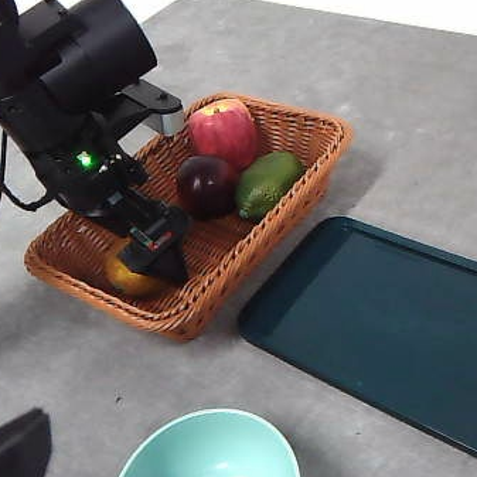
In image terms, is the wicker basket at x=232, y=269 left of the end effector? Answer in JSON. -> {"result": true}
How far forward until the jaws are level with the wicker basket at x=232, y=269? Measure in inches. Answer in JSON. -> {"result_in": 15.0}
